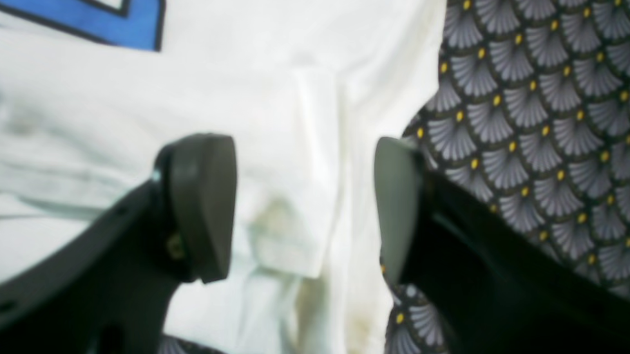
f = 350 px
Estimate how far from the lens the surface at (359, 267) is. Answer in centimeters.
19 centimeters
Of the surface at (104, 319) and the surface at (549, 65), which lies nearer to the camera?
the surface at (104, 319)
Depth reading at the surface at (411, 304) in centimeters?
20 centimeters
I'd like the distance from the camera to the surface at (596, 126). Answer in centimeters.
23 centimeters
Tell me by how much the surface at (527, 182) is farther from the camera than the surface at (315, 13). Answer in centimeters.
3 centimeters
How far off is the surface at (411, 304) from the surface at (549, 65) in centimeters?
17 centimeters
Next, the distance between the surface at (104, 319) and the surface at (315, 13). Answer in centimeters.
17 centimeters
